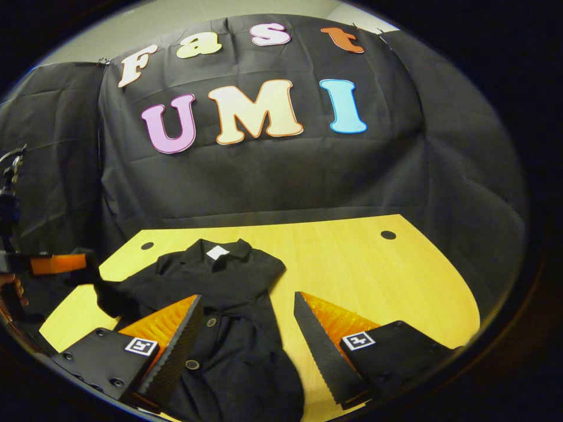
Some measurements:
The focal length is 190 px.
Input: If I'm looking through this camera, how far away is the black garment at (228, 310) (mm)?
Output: 291 mm
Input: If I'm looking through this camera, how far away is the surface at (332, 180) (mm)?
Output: 771 mm
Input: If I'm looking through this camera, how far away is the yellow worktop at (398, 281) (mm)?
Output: 344 mm
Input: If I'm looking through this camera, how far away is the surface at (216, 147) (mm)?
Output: 706 mm
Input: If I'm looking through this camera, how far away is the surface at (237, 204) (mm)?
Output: 800 mm
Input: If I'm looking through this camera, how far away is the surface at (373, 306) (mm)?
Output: 292 mm
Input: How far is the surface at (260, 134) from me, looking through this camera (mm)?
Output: 689 mm
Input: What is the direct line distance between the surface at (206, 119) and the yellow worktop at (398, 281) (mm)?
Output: 864 mm
